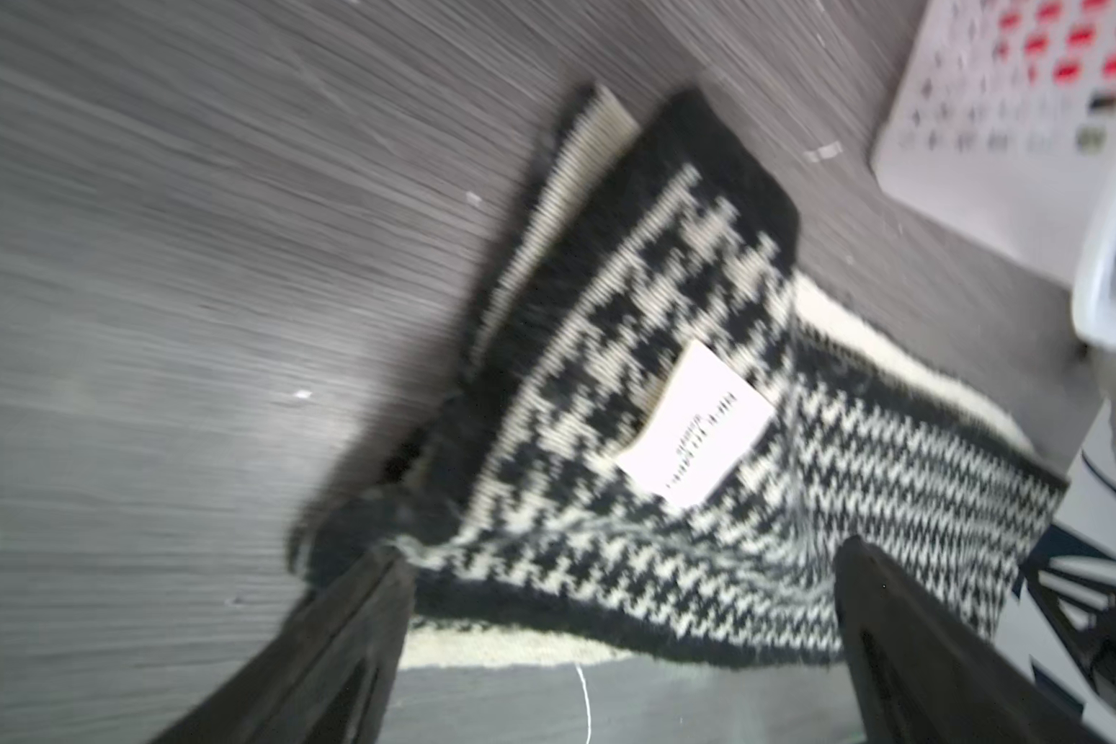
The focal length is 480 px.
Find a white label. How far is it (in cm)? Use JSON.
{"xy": [707, 422], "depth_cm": 17.1}
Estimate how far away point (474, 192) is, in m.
0.148
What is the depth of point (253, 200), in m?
0.122
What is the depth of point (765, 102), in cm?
19.5
